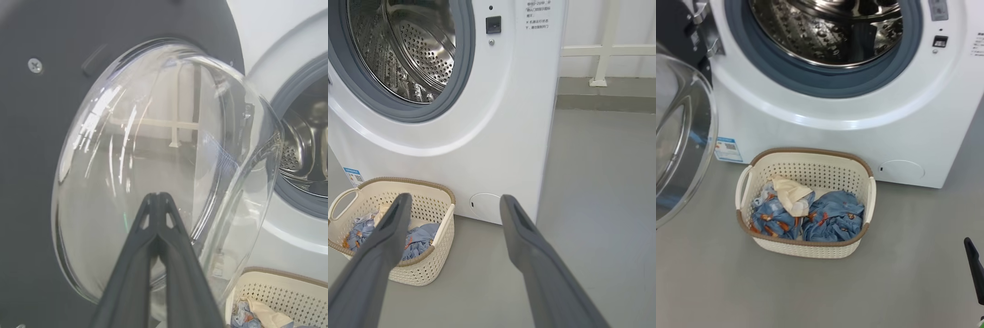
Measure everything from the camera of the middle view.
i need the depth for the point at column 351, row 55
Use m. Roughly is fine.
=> Approx. 0.44 m.
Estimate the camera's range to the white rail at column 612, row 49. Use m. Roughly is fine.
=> Approx. 1.02 m.
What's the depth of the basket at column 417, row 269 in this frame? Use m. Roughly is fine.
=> Approx. 0.40 m.
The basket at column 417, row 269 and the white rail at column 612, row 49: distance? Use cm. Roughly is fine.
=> Approx. 109 cm.
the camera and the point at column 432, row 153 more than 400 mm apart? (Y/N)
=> Y.
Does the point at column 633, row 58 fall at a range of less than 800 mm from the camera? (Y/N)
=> N.
